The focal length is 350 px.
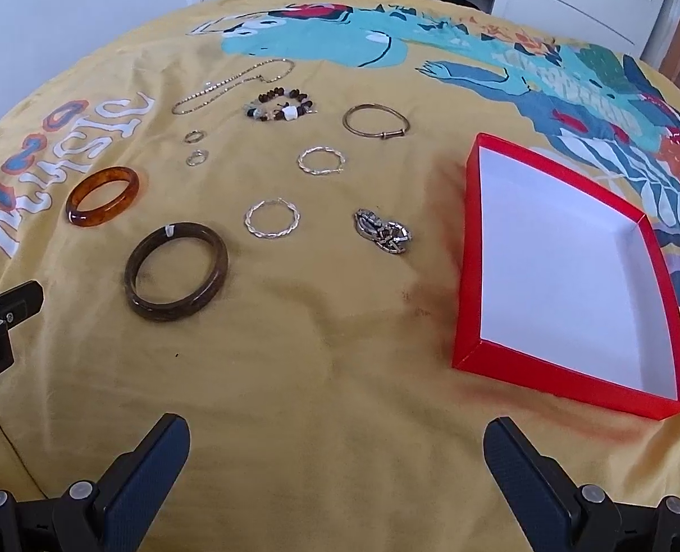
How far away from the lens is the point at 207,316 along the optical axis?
0.641ft

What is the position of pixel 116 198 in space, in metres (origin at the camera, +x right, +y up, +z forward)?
(-0.188, 0.072, 0.246)

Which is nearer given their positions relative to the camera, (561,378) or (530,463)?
(530,463)

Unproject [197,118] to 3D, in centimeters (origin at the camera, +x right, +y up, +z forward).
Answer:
(-15.6, 18.0, 33.6)

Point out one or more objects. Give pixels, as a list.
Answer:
- amber bangle (103,197)
- thin gold bangle (375,120)
- dark brown bangle (176,271)

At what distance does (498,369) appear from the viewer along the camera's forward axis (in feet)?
0.559

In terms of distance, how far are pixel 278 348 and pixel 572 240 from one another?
26.5 centimetres

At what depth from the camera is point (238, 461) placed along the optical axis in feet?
0.490

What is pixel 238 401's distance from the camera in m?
0.167

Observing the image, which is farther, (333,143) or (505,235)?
(333,143)

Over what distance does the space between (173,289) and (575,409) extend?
0.268m

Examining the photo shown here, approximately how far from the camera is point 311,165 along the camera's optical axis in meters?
0.288

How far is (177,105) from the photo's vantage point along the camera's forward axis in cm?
35.8

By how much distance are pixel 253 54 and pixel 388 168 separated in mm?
339

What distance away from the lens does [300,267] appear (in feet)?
0.726

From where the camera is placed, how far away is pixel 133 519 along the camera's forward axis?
56mm

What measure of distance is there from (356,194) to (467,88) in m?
0.296

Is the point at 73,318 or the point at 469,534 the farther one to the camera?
the point at 73,318
